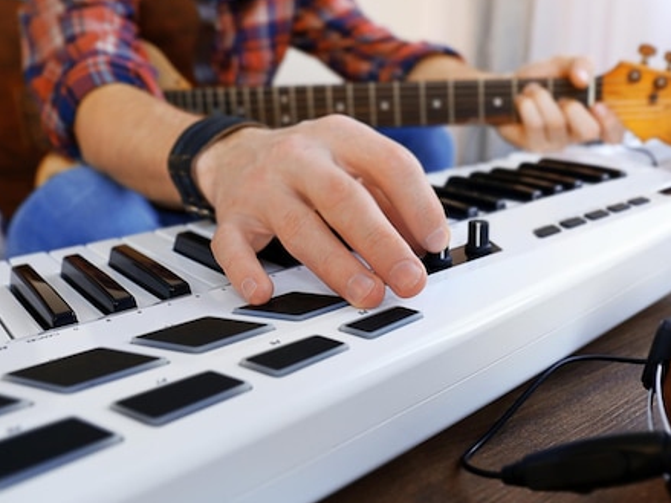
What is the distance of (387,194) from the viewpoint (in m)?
0.36

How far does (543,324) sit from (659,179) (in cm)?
33

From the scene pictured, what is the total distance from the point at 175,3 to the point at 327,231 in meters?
0.76

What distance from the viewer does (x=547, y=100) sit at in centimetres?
90

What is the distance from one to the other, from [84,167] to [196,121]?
24cm

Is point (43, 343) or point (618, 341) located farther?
point (618, 341)

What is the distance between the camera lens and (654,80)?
87cm

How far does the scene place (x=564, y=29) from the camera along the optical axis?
171cm

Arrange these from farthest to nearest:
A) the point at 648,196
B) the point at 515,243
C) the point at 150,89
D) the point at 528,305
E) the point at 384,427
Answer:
the point at 150,89 > the point at 648,196 > the point at 515,243 > the point at 528,305 > the point at 384,427

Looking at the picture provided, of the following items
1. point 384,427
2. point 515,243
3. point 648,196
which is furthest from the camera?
point 648,196

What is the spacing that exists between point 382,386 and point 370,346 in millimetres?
22

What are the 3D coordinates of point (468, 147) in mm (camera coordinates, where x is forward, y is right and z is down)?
(1970, 401, -313)

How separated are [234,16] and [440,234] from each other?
92 cm

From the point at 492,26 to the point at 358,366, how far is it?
1.78m

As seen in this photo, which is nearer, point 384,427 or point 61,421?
point 61,421

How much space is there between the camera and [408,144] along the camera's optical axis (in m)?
1.06

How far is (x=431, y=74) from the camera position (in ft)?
3.81

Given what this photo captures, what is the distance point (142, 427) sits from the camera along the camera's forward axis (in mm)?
216

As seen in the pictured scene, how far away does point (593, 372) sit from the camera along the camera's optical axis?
1.24ft

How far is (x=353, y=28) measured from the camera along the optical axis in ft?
4.18

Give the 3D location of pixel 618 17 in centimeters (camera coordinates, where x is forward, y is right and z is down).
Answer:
(155, 68, -56)

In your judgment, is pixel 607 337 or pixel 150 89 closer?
pixel 607 337

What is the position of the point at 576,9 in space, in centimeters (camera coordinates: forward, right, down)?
(167, 62, -62)
